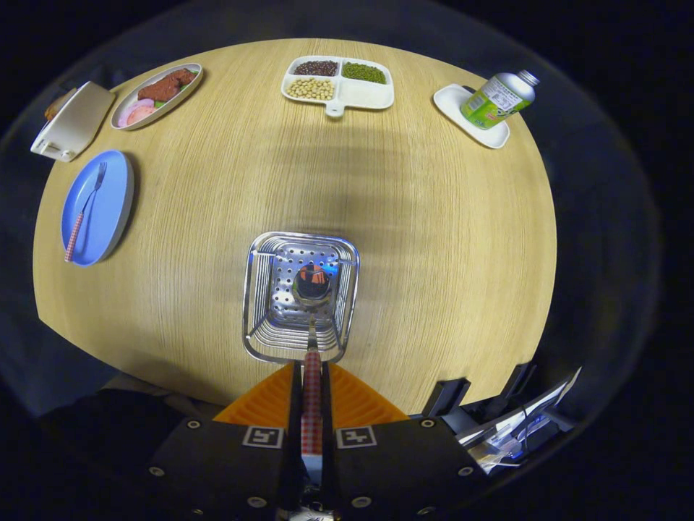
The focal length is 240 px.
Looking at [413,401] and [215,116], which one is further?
[413,401]

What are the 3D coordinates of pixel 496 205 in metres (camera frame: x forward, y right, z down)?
(0.272, 0.209, -0.087)

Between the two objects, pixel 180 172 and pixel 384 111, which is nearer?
pixel 180 172

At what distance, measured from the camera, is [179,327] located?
23.6 cm

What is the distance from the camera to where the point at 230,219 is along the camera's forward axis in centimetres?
24.0

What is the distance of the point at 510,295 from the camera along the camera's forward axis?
0.918ft

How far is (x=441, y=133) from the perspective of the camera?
0.26 meters

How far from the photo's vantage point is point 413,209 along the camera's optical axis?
259mm

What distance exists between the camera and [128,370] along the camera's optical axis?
0.740 feet

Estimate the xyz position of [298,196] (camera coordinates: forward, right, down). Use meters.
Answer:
(0.246, -0.051, -0.081)

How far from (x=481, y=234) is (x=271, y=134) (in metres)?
0.30

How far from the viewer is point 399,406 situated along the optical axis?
0.895ft

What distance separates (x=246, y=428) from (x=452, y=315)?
27.2 centimetres

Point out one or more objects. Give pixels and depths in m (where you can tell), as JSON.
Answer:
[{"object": "white box", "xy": [74, 119]}, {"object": "blue plate", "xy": [108, 210]}, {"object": "square wire cutlery holder", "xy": [256, 304]}, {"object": "spoon", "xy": [312, 372], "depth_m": 0.119}, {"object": "white tray", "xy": [495, 137]}]

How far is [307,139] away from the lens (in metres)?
0.25

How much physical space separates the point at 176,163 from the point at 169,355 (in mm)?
306

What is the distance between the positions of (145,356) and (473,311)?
18.79 inches
